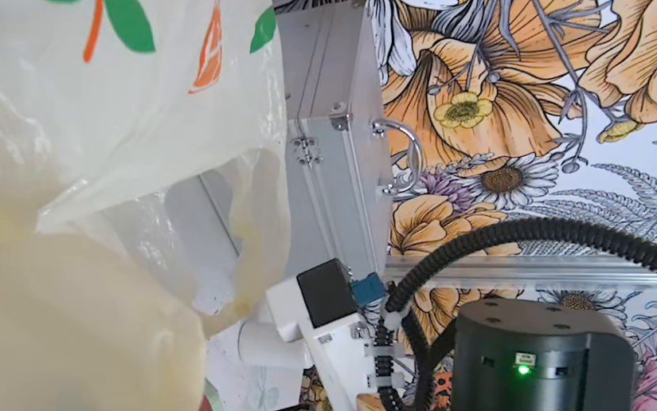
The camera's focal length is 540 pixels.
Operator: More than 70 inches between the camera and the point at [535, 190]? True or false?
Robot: False.
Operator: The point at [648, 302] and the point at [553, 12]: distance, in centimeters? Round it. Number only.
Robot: 52
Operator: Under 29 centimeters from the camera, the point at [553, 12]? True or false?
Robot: False.
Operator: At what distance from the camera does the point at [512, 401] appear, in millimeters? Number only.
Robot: 234
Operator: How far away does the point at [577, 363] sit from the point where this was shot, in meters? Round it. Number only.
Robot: 0.23
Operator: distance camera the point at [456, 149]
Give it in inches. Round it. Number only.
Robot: 31
